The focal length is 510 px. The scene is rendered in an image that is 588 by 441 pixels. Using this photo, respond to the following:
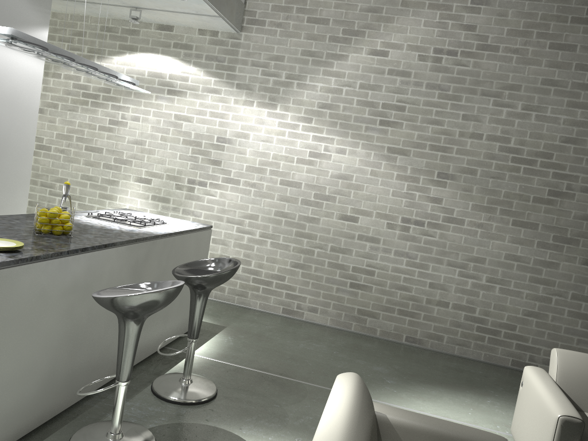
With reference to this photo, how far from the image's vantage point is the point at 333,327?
5527 mm

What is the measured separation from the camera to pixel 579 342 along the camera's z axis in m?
5.03

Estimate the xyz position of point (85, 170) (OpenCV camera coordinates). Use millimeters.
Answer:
(-2496, -601, 6090)

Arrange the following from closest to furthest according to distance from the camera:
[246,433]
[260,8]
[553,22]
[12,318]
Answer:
[12,318] → [246,433] → [553,22] → [260,8]

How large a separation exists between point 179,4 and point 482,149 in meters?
3.31

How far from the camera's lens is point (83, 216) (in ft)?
12.8

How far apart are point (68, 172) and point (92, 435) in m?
4.22

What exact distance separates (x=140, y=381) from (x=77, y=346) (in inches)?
27.5

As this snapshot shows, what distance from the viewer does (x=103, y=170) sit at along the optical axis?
604cm

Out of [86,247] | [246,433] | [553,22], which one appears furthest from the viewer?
[553,22]

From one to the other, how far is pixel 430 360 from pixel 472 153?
82.9 inches

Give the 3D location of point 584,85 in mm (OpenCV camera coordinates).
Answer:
(2798, -1301, 4898)

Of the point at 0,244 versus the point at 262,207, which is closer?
the point at 0,244

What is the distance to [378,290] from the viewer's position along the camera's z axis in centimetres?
542

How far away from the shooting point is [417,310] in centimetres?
535

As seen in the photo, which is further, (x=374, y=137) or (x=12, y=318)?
(x=374, y=137)

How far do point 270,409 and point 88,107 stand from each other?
171 inches

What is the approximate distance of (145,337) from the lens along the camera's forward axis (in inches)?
149

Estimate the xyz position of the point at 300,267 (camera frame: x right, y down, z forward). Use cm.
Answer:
(7, 51, 559)

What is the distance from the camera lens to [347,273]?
18.0 ft

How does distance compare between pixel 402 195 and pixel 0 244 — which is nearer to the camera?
pixel 0 244

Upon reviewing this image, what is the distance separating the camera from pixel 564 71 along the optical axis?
4.93 m

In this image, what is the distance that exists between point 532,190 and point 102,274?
161 inches
